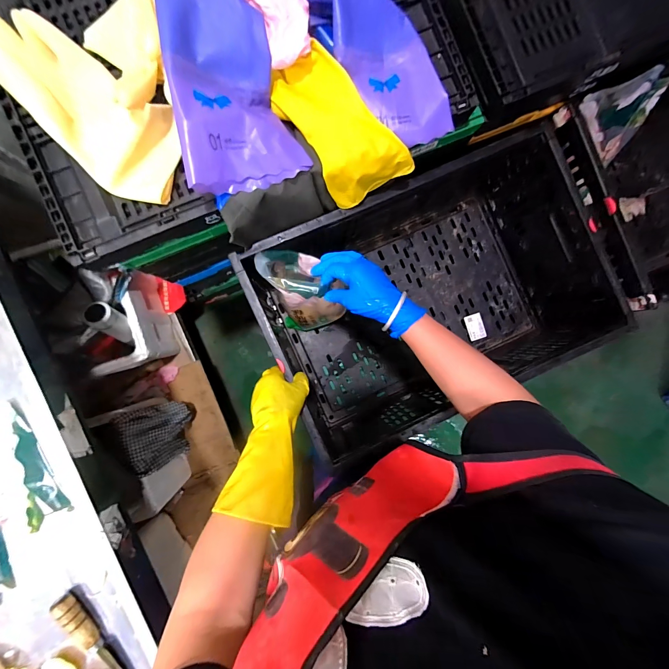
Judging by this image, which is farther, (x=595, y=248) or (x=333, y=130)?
(x=595, y=248)

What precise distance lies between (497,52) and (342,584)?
659mm

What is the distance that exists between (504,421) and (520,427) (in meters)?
0.01

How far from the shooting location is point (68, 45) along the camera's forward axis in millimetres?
375

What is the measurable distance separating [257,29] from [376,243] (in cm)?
43.4

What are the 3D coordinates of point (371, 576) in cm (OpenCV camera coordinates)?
(2.5, 16.4, 20.2)

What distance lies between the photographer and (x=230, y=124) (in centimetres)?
35.3

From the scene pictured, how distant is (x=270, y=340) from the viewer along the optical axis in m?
0.48

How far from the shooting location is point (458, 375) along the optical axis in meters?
0.38

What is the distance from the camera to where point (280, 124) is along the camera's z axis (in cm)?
38.2

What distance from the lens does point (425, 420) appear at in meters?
0.49

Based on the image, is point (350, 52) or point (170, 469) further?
point (170, 469)

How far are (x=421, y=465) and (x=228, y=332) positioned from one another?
1.07 m

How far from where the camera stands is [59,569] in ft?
1.50

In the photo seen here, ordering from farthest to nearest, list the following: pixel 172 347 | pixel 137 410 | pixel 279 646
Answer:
pixel 172 347 > pixel 137 410 > pixel 279 646

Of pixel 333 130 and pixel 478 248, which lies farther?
pixel 478 248

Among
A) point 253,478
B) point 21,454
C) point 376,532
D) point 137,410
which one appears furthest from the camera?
point 137,410

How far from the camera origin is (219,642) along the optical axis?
0.25 m

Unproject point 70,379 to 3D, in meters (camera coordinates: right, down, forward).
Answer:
(-0.643, 0.109, 0.729)

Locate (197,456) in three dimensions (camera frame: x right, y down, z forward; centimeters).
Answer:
(-46.3, 41.3, 100.8)

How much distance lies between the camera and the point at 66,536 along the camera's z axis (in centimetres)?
46.3

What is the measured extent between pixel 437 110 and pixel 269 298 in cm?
45.2

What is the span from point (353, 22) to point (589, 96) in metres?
0.40
